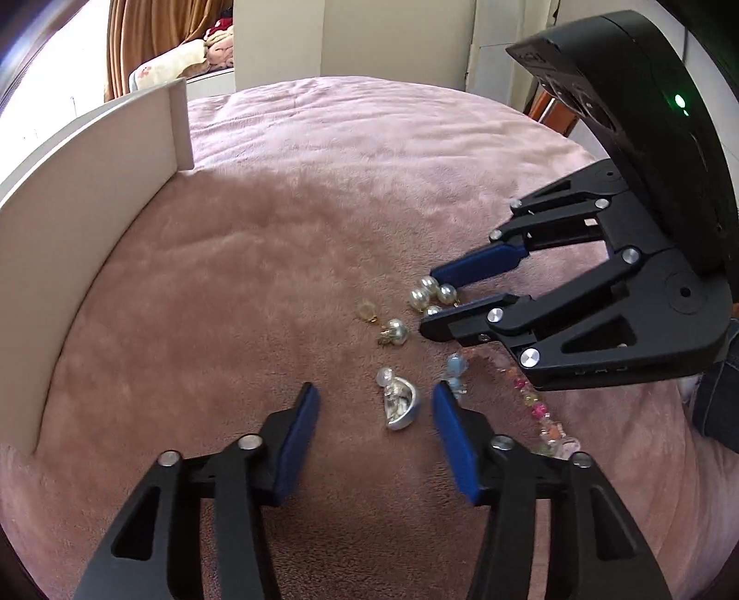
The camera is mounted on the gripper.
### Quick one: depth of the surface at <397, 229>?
~18.4cm

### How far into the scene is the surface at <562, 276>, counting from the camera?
~18.0cm

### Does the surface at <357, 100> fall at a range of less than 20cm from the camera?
no

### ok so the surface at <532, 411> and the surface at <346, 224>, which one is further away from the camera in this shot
the surface at <346, 224>

